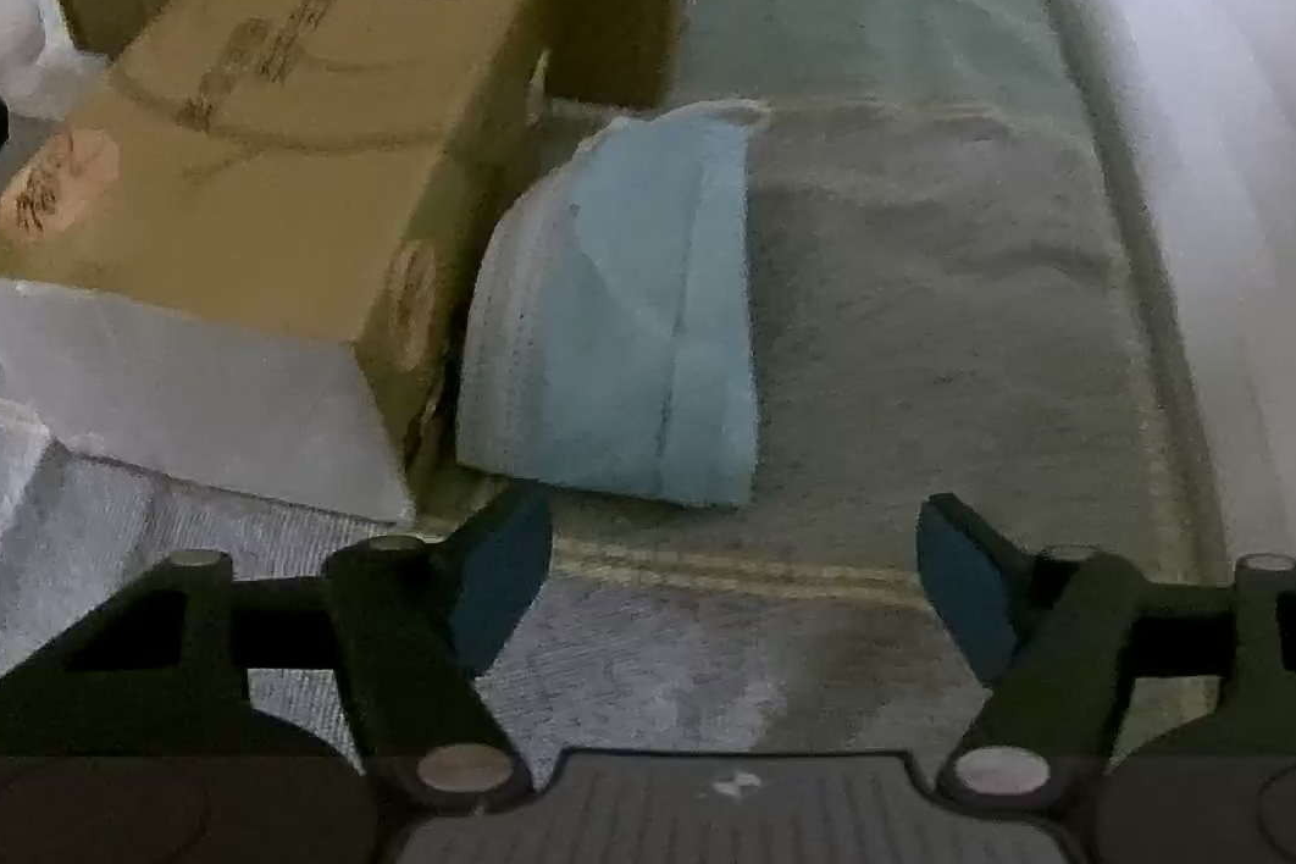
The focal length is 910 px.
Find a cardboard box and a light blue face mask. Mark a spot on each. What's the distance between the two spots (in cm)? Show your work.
Cardboard box: pixel (228, 276), depth ~ 13.2 cm
Light blue face mask: pixel (608, 353), depth ~ 17.3 cm
Offset across the image ~ 6.0 cm
Depth offset = 17.3 - 13.2 = 4.1 cm
Distance = sqrt(offset across the image**2 + depth offset**2) = sqrt(6.0**2 + 4.1**2) = 7.3 cm
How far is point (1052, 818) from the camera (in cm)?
5.1
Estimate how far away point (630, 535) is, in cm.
17.2
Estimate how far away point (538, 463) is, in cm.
17.2
